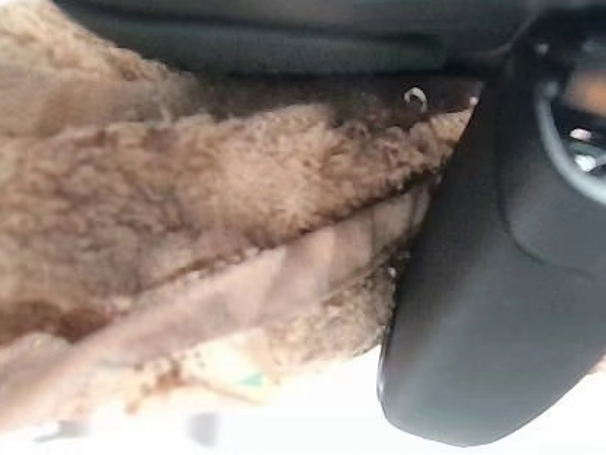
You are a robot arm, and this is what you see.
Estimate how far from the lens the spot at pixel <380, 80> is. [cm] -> Around 7.9 centimetres
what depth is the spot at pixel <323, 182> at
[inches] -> Around 3.1 inches
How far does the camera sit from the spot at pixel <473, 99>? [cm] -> Around 7.7 centimetres
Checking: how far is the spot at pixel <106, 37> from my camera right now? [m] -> Around 0.071 metres
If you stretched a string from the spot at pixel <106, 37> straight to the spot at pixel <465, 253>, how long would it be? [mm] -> Around 64 millimetres
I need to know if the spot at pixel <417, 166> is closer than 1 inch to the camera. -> No
